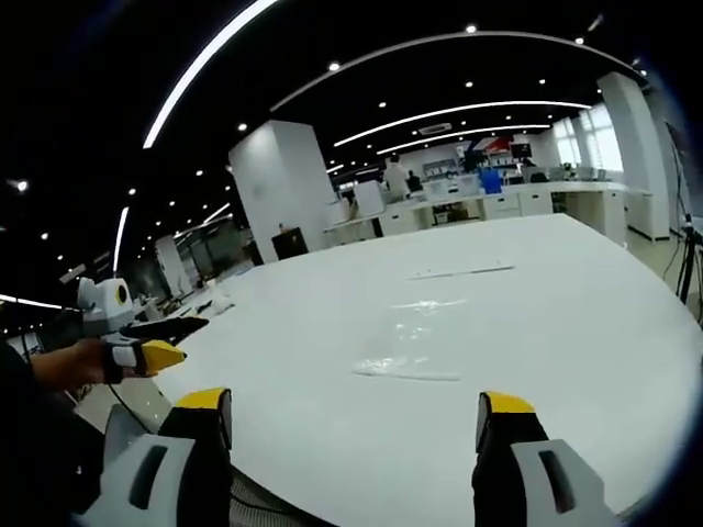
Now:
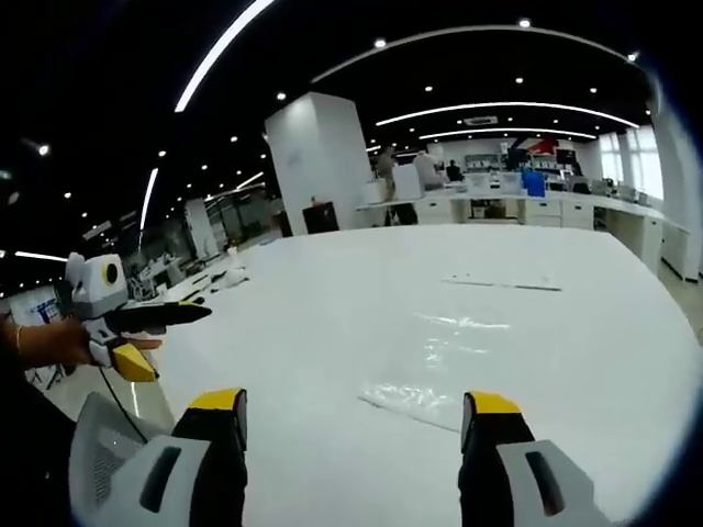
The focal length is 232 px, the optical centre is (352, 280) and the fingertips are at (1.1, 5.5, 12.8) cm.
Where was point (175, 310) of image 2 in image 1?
[178, 324]
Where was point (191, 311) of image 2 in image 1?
[193, 322]
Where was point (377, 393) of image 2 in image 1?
[366, 367]
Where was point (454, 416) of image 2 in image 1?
[435, 372]
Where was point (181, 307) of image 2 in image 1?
[184, 321]
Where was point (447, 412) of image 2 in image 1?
[429, 369]
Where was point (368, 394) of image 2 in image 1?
[359, 369]
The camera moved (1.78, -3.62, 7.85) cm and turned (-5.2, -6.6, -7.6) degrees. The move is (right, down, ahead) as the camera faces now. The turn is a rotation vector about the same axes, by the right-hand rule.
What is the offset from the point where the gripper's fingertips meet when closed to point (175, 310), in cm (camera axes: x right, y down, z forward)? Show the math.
Match in image 1: (178, 324)
Lens distortion: too large to triangulate
Estimated depth ~ 23.5 cm
Right of the camera ~ -23.1 cm
Down from the camera ~ 3.9 cm
From the fingertips = (right, down, depth) - fingertips = (-23.1, 3.9, 23.5) - (1.1, 5.5, 12.8) = (-24.2, -1.6, 10.7) cm
Between the fingers? no
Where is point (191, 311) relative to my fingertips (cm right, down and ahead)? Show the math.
Match in image 1: (193, 322)
Lens distortion: too large to triangulate
Estimated depth ~ 25.0 cm
Right of the camera ~ -21.2 cm
Down from the camera ~ 4.1 cm
From the fingertips = (right, down, depth) - fingertips = (-21.2, 4.1, 25.0) - (1.1, 5.5, 12.8) = (-22.3, -1.4, 12.2) cm
Between the fingers? no
